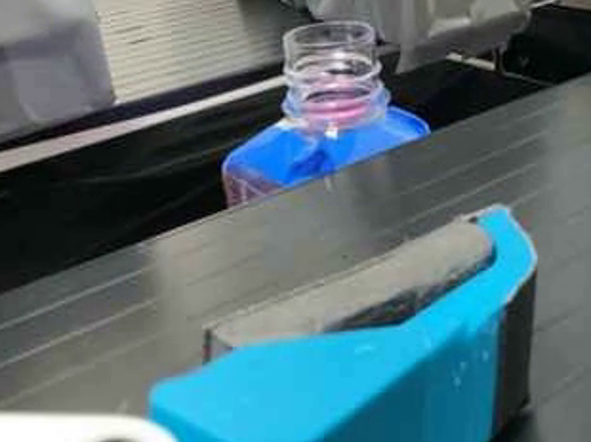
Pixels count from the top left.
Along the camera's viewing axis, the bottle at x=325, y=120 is 30.7 cm out.
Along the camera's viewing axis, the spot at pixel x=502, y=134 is 28.6 cm out.
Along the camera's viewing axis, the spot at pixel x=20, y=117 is 34.1 cm out.
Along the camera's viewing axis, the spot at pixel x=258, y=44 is 44.3 cm out.
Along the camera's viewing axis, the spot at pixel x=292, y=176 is 29.7 cm out.
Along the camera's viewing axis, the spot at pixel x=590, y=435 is 14.9 cm out.
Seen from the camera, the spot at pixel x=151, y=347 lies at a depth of 19.9 cm.
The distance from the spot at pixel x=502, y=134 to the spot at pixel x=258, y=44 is 19.2 cm.
